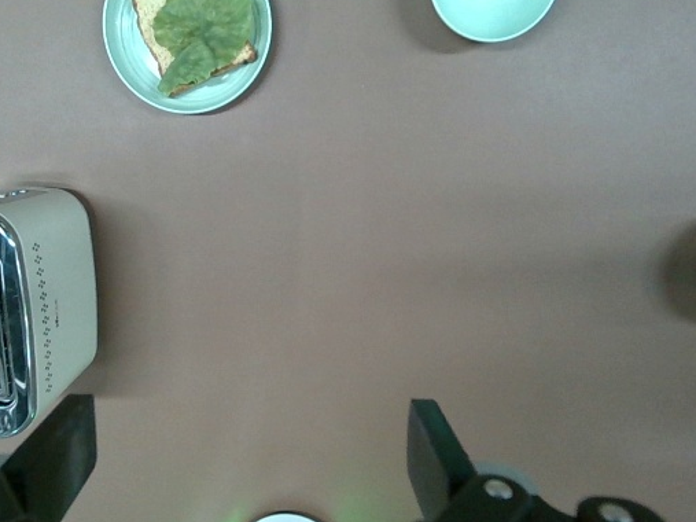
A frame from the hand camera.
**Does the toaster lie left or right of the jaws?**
Left

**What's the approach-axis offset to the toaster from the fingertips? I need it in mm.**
About 353 mm

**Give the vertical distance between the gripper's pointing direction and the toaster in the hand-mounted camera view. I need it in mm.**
7 mm up

